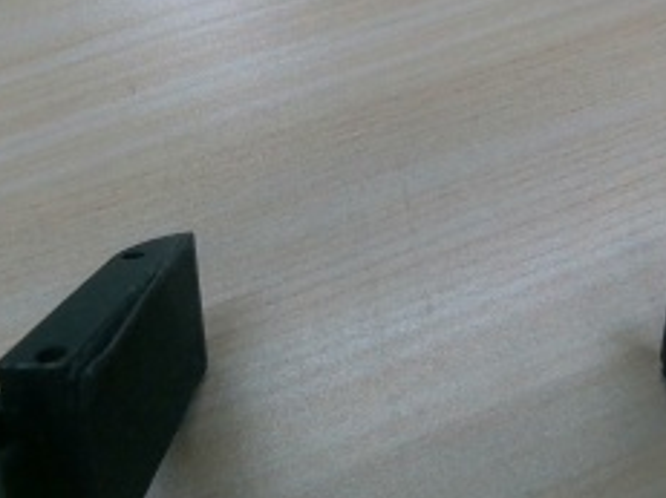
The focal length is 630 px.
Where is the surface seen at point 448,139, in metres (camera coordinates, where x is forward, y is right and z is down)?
(0.125, 0.024, -0.022)

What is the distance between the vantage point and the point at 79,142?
0.431ft

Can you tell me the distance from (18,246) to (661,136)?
0.128 metres

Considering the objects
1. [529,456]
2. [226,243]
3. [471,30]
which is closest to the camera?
[529,456]

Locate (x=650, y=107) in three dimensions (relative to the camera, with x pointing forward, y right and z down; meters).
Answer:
(0.126, 0.067, -0.030)

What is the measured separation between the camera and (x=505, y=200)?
0.118 meters

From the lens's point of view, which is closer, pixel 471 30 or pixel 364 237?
pixel 364 237

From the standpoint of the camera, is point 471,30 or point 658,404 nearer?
point 658,404

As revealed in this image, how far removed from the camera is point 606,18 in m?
0.138

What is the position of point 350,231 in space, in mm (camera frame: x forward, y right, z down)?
(117, 3, -3)

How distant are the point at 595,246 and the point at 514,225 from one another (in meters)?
0.015

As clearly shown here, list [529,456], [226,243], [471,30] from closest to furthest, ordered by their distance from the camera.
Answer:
[529,456] → [226,243] → [471,30]

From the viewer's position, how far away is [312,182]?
0.403 ft

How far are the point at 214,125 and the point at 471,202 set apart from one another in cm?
5.5

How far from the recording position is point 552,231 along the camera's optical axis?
0.376ft

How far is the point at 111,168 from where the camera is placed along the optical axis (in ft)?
0.420

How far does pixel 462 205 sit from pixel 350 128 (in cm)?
2.9

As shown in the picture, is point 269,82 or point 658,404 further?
point 269,82

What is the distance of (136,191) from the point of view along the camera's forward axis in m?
0.125

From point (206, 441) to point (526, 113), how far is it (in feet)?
0.289

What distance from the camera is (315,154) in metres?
0.126

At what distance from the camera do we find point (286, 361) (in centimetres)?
10.7
